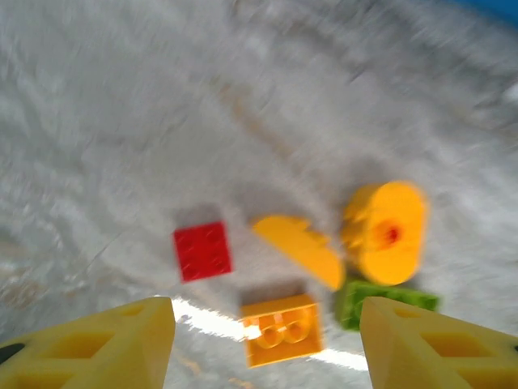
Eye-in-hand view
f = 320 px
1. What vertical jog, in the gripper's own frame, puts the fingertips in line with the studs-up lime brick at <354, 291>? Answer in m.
Down: 0.070 m
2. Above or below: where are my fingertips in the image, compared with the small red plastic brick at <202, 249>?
Below
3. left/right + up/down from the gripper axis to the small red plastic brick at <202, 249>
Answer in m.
Left: 0.038 m, down: 0.038 m
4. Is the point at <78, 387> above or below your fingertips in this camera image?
Below
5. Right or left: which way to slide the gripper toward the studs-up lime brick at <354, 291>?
Right
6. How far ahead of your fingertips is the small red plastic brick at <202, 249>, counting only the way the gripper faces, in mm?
87 mm
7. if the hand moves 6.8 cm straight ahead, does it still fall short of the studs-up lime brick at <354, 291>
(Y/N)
Y
